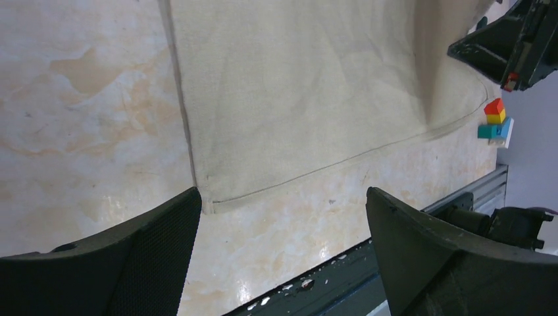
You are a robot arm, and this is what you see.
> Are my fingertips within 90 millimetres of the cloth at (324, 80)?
No
